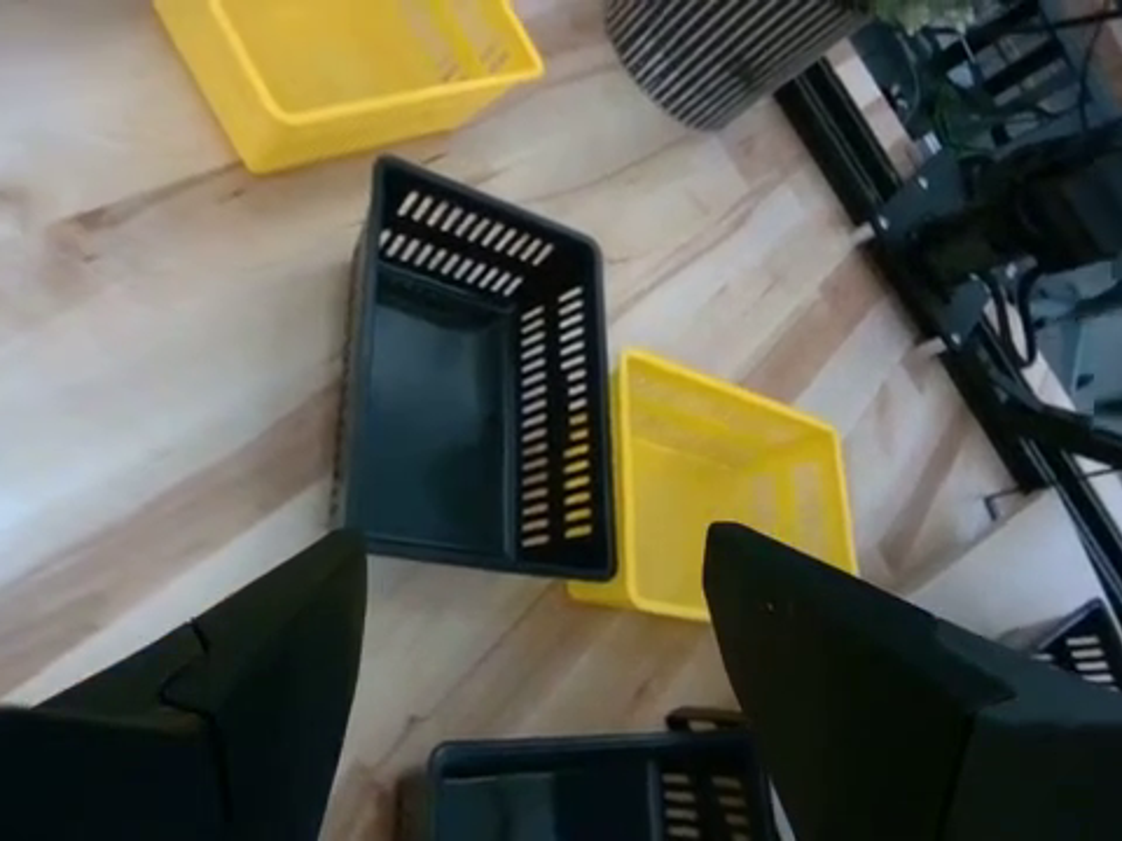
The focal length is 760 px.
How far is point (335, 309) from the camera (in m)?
0.33
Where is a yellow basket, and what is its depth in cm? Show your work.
Pixel: (335, 78)
Edges: (199, 86), (513, 86)
Apparent size = 513 - 199 = 314 px
Real size: about 13.5 cm
Distance from the camera = focal length * real size / apparent size = 760 * 13.5 / 314 = 32.7 cm
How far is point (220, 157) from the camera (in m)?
0.32
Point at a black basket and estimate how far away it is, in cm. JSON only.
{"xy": [662, 786], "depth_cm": 33.4}
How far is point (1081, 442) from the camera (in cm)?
58.0
